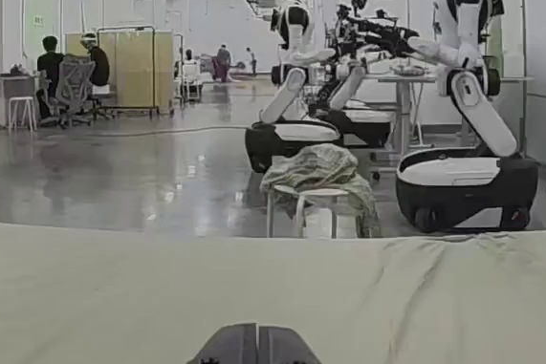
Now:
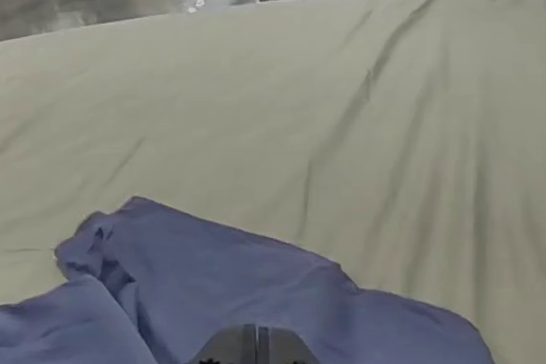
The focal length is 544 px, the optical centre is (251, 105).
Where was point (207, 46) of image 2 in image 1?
[225, 286]
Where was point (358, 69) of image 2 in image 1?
[378, 338]
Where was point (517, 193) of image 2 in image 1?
out of view
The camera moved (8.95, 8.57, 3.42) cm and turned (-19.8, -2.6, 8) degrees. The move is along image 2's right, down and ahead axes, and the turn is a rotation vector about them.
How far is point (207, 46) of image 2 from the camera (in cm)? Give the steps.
In image 1: (225, 286)
Lens distortion: too large to triangulate
Depth by eye ≈ 88.8 cm
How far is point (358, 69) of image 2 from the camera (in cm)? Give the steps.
In image 1: (378, 338)
Lens distortion: too large to triangulate
Depth by eye ≈ 68.9 cm
